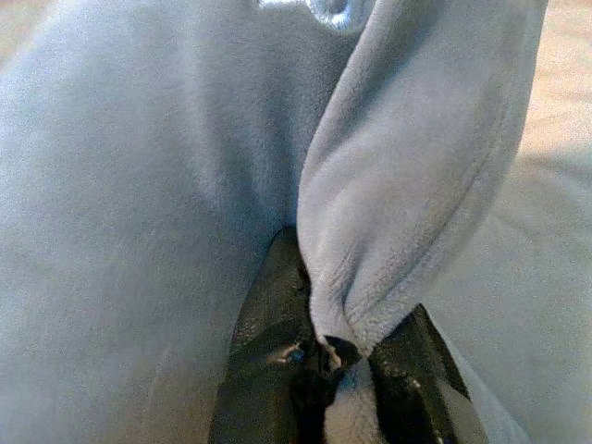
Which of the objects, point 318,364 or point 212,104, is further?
point 212,104

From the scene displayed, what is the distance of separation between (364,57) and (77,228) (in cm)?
7.3

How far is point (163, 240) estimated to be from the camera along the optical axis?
8.9 centimetres

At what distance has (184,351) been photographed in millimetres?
83

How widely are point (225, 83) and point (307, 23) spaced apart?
23mm

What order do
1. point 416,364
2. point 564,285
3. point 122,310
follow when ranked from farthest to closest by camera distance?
point 564,285 → point 122,310 → point 416,364

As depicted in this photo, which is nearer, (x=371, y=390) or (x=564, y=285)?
(x=371, y=390)

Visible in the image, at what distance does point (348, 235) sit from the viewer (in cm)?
6.6

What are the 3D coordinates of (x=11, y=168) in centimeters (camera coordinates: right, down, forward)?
(-7.1, -1.2, 9.3)

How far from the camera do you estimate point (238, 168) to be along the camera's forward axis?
0.298 feet

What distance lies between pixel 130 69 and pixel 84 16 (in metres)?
0.027

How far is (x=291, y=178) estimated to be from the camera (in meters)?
0.089

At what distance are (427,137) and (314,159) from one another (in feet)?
0.074

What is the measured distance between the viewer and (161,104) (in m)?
0.092

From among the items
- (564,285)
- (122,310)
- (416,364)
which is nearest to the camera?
(416,364)

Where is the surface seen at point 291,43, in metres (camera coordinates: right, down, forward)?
(-0.001, -0.038, 0.082)

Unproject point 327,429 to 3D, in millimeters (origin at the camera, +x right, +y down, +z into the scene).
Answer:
(5, 33, 58)

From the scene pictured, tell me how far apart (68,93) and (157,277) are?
0.055 metres

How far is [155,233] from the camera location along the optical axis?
8.8cm

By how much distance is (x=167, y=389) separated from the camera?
7.8 centimetres

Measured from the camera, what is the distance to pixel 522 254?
0.858ft

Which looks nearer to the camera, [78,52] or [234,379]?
[234,379]
